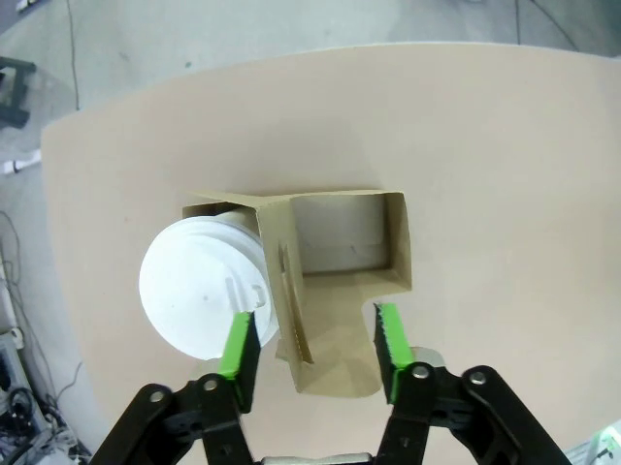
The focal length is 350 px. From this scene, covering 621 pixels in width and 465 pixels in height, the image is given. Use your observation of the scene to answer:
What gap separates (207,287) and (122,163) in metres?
0.26

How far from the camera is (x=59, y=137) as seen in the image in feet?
1.18

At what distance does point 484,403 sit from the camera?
0.272 ft

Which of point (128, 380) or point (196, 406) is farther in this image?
point (128, 380)

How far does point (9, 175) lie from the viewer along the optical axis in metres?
1.26

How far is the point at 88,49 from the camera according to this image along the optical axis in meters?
1.17

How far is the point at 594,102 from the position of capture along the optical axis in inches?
13.12

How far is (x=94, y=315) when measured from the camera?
0.38 m

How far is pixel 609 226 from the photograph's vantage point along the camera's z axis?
350mm

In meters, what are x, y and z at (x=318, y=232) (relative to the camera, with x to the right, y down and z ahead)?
(0.008, -0.006, 0.363)

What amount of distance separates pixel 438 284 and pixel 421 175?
0.12 metres

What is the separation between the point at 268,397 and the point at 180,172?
0.909 feet

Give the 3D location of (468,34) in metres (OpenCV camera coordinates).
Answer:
(0.611, -0.788, 1.109)

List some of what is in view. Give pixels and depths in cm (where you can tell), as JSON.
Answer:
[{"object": "handle", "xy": [289, 308]}, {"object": "cup", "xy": [202, 290], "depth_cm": 18.7}]

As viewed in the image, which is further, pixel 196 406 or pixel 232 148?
pixel 232 148

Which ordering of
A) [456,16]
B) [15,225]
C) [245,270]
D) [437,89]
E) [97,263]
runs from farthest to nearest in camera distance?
1. [15,225]
2. [456,16]
3. [97,263]
4. [437,89]
5. [245,270]

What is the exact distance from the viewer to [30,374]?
1.38 metres

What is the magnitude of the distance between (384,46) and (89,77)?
1.41 metres
